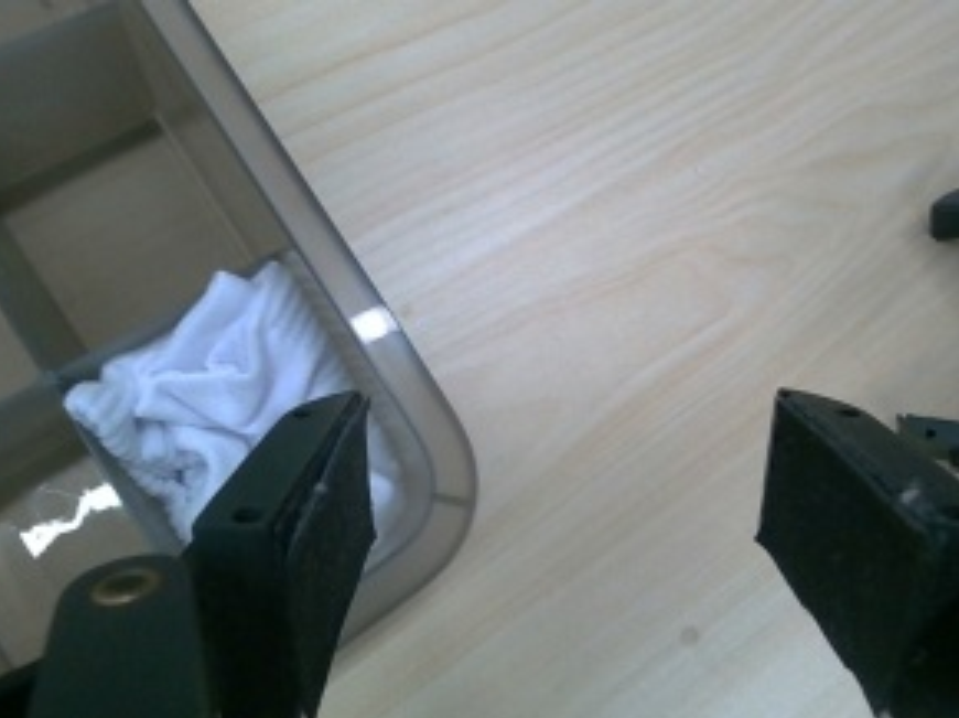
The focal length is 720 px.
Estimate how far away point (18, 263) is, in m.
0.197
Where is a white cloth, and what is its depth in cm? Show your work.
Pixel: (186, 402)
Edges: (126, 467), (307, 307)
Apparent span = √((307 − 126)² + (467 − 307)²) = 242 px
Physical span ≈ 5.6 cm
Distance = focal length × physical span ÷ apparent span = 720 × 5.6 ÷ 242 = 16.7 cm
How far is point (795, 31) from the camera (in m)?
0.277
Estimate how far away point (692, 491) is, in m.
0.241
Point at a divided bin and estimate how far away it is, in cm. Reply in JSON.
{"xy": [47, 173], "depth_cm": 21.3}
